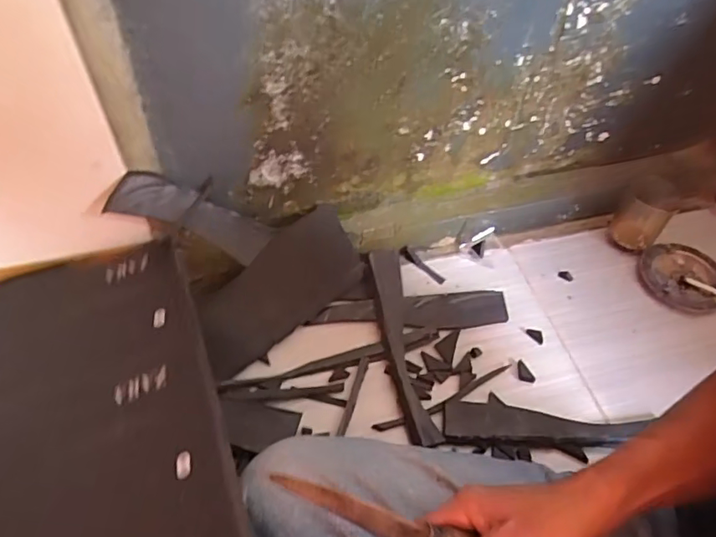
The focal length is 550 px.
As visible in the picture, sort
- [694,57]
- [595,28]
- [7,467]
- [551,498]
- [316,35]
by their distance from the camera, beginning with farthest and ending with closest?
[694,57] → [595,28] → [316,35] → [7,467] → [551,498]

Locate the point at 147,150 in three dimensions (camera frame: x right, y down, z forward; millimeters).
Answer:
(-215, -122, 579)

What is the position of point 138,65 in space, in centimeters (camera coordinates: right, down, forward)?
(-20.1, -18.7, 51.9)

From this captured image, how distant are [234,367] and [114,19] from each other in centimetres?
35.6

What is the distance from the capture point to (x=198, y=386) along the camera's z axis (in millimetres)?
457

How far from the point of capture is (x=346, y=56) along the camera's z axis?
1.844ft

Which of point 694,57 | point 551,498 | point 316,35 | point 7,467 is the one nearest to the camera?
point 551,498

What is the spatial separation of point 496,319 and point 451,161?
215 mm

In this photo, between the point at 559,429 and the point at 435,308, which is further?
the point at 435,308

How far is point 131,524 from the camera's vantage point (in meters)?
0.39

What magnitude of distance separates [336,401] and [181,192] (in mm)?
281

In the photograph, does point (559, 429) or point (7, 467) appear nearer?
point (7, 467)

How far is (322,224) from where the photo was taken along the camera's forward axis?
2.208ft

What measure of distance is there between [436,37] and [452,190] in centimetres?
23.0

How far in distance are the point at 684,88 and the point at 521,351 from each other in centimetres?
43.4

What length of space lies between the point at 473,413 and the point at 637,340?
254 mm

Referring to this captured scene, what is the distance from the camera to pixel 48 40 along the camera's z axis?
0.47m

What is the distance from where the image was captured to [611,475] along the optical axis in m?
0.34

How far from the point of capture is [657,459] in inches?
13.53

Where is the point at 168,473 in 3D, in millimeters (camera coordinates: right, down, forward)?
(-136, 148, 405)

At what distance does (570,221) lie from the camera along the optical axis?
0.79 m

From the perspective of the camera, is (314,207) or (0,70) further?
(314,207)

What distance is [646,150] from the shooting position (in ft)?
2.63
